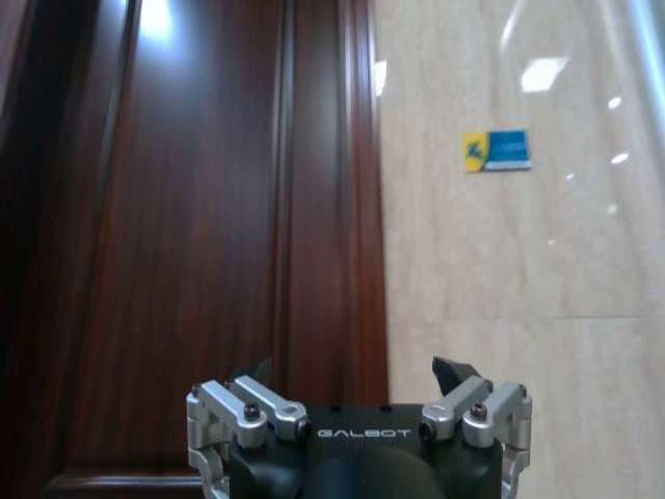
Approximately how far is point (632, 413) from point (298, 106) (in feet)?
2.46

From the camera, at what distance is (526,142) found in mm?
624

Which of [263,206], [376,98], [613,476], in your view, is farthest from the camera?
[263,206]

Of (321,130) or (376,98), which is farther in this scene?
(321,130)

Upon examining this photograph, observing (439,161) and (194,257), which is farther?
(194,257)

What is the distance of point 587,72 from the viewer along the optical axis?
655 millimetres

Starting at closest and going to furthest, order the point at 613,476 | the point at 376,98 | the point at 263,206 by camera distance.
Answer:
1. the point at 613,476
2. the point at 376,98
3. the point at 263,206

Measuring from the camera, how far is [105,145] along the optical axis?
779 mm

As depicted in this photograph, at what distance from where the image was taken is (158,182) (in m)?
0.76

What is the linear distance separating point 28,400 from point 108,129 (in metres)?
0.46

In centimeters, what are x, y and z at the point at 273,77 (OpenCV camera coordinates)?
(-14.9, -31.9, 80.9)

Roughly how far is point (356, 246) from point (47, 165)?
0.73 m

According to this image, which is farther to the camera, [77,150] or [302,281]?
[77,150]

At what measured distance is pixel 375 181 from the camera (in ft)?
2.00

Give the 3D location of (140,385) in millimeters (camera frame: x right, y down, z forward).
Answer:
(-382, 191, 657)

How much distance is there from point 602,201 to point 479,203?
21.7 cm

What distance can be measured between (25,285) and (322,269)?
0.62 meters

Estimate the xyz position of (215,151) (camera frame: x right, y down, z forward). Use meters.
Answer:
(-0.275, -0.177, 0.770)

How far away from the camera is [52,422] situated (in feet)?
2.12

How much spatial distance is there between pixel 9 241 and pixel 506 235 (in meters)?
0.96

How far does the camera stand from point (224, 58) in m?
0.83

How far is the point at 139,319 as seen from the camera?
0.69 metres

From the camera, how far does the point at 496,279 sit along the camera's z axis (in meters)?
0.57
